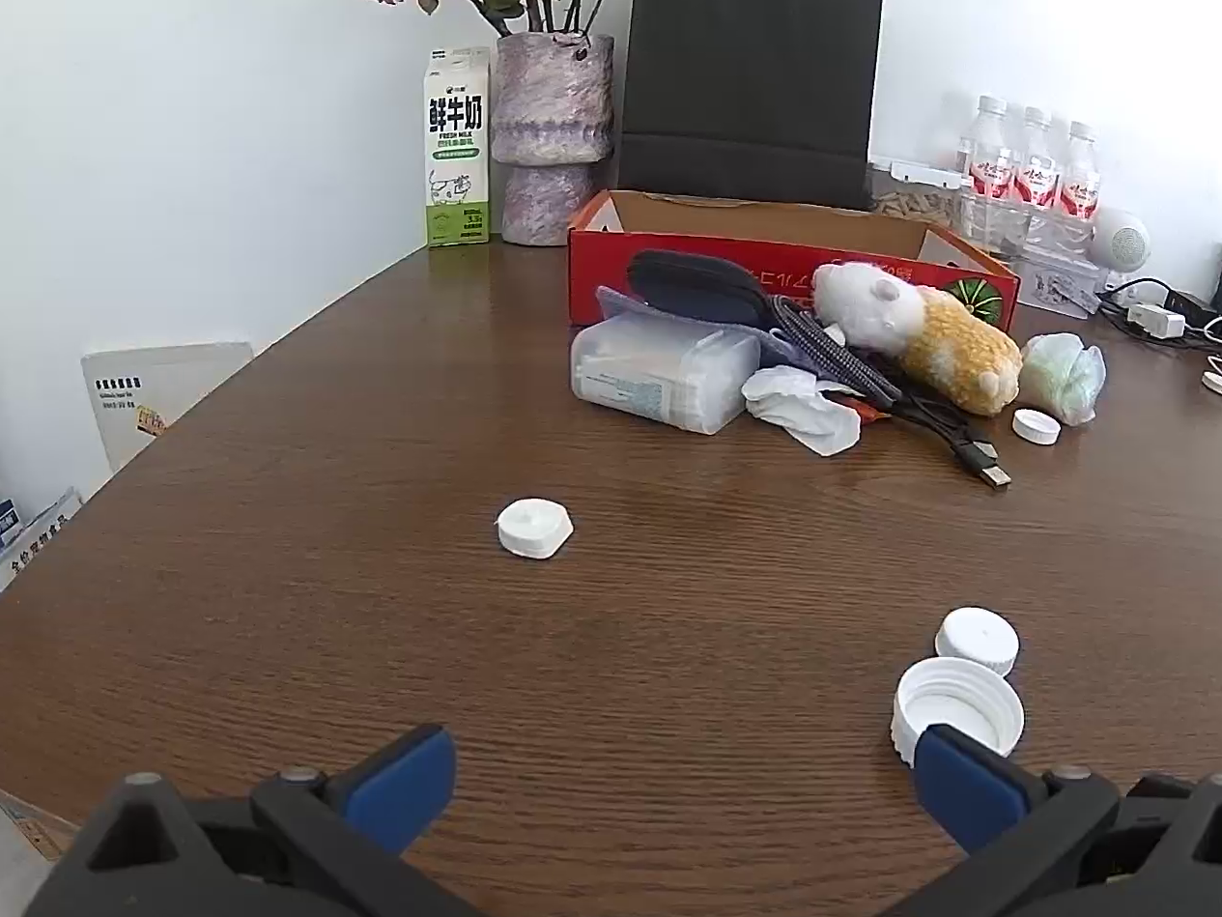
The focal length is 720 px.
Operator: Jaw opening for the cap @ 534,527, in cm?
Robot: 3.0 cm
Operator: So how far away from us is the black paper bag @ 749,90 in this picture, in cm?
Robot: 61.8 cm
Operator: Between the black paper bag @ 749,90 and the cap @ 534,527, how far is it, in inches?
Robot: 22.9 in
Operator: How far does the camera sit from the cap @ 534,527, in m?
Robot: 0.276 m
